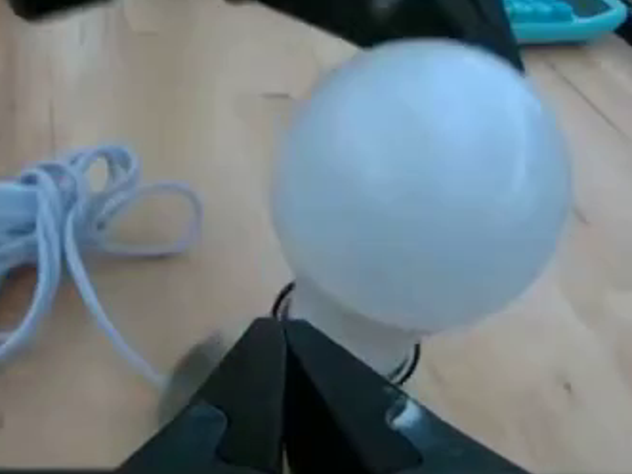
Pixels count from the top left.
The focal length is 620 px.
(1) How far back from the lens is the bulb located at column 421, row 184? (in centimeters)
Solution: Around 12.1cm
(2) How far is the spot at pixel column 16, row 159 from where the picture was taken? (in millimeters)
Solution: Around 295mm
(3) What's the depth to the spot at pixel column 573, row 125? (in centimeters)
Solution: Around 43.3cm
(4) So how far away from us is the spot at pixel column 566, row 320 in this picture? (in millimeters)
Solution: Around 304mm
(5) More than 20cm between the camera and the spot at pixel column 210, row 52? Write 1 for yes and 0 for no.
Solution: 1
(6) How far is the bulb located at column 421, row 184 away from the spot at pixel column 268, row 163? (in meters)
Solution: Around 0.222m
